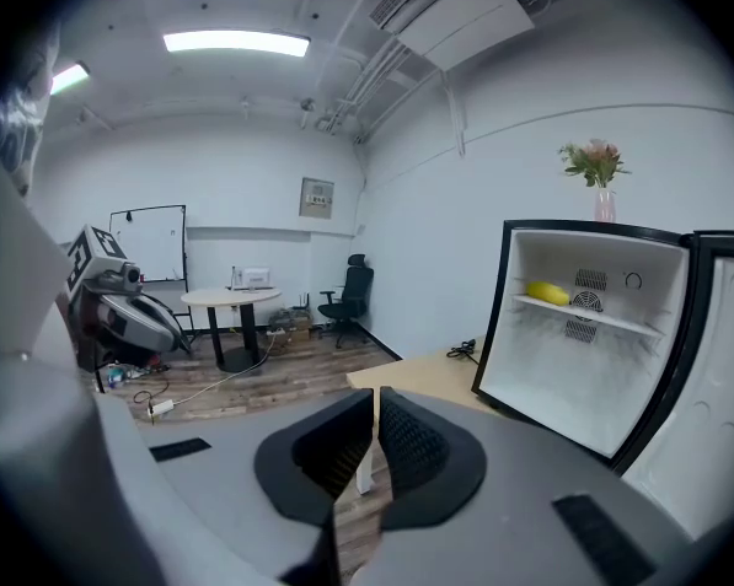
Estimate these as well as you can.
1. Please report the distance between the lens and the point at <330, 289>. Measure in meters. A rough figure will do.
2.93 m
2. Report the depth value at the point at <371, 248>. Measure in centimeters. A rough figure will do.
256 cm
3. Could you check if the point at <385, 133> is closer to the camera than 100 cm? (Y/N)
N
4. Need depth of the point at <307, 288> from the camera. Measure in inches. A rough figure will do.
109 in
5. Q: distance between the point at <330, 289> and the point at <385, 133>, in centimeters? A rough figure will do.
249 cm
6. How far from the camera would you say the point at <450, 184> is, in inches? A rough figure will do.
53 in
